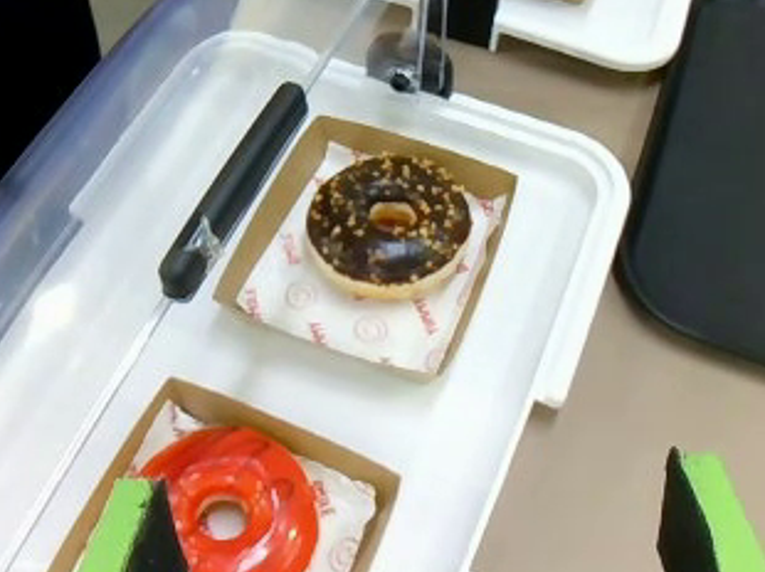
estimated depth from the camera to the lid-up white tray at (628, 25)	63.3 centimetres.
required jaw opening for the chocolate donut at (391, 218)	9.2 centimetres.
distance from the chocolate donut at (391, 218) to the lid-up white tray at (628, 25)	26.3 centimetres.
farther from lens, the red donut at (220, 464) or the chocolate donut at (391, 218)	The chocolate donut.
